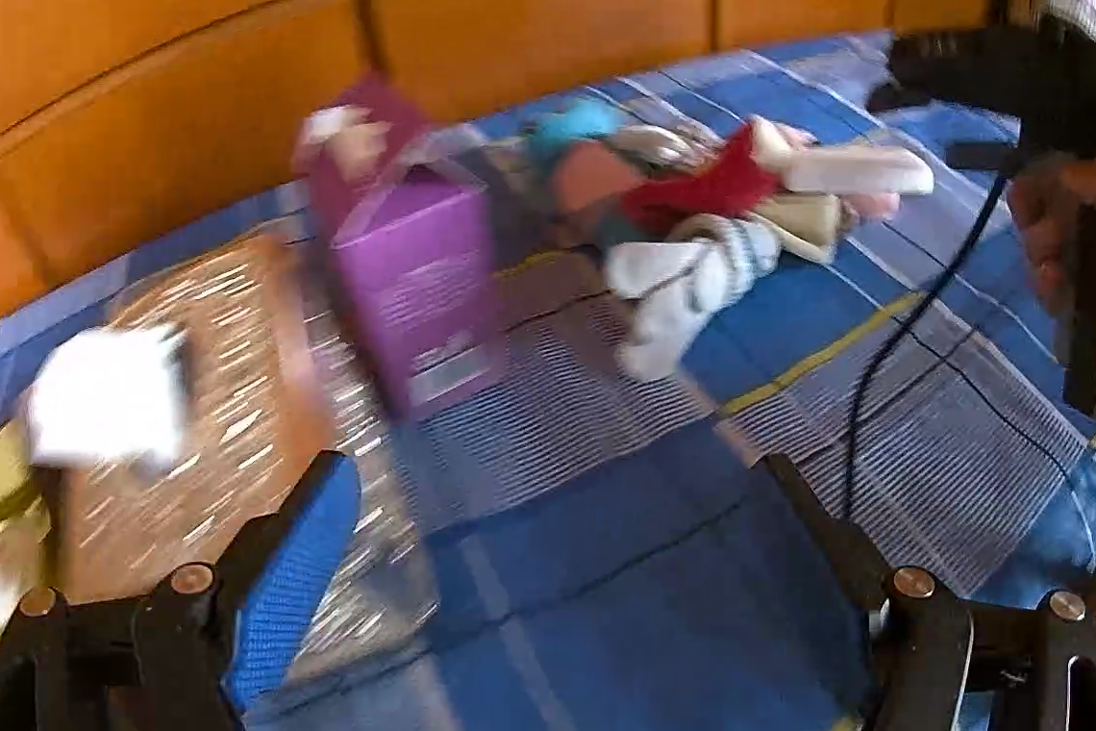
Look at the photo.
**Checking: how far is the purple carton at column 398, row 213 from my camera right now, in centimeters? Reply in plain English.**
The camera is separated from the purple carton at column 398, row 213 by 21.7 cm.

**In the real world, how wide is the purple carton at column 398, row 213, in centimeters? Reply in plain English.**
The estimated width of the purple carton at column 398, row 213 is 6.5 cm.

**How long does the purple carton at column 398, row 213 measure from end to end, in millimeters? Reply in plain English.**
The estimate for the length of the purple carton at column 398, row 213 is 161 mm.

